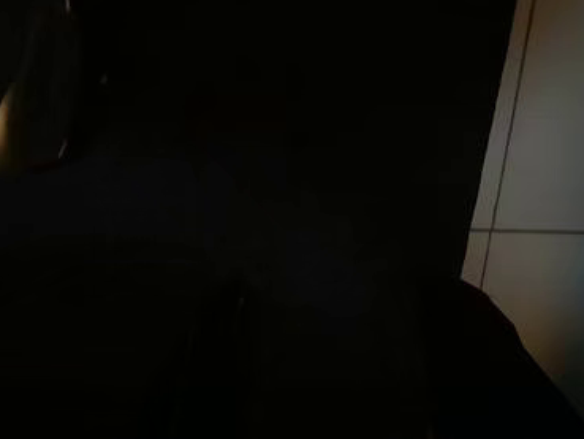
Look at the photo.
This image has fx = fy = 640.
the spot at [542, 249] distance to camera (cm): 68.8
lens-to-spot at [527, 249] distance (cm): 68.5
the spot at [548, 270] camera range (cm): 69.9
